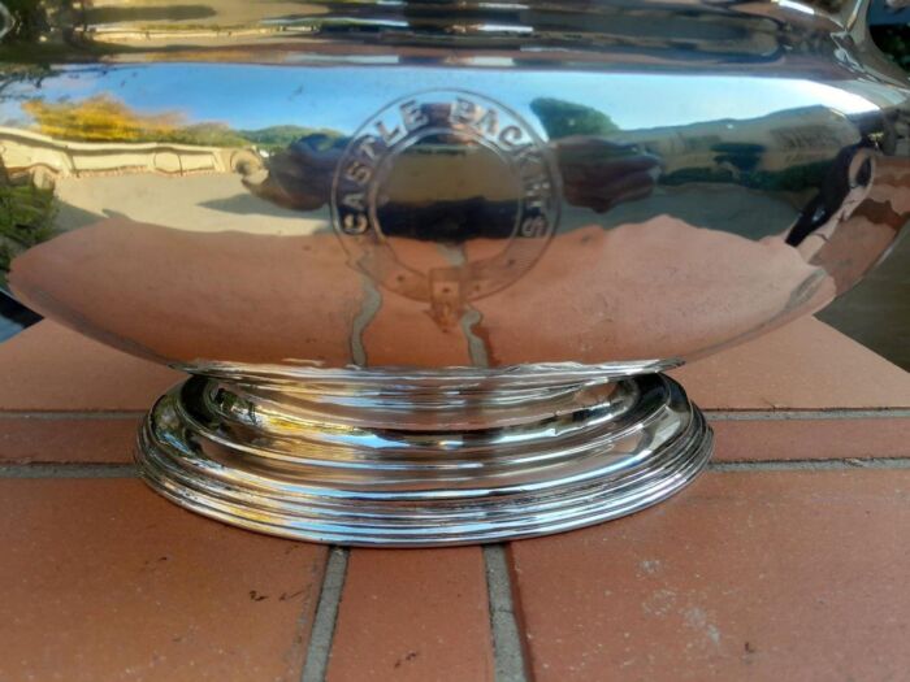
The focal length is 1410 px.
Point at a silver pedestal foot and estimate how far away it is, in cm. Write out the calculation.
Position in the image: (423, 454)
Edges: (138, 457), (711, 446)
Size in the image = sqrt((711 - 138)**2 + (457 - 446)**2) = 573 px
True size ~ 18.3 cm
Depth = focal length * true size / size in the image = 1410 * 18.3 / 573 = 45.0 cm
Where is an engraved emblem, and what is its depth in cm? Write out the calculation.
Position in the image: (446, 200)
Edges: (334, 213), (558, 185)
Size in the image = sqrt((558 - 334)**2 + (213 - 185)**2) = 226 px
True size ~ 5.8 cm
Depth = focal length * true size / size in the image = 1410 * 5.8 / 226 = 36.2 cm
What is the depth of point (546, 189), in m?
0.36
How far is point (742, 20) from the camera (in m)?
0.39
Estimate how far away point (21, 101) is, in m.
0.39
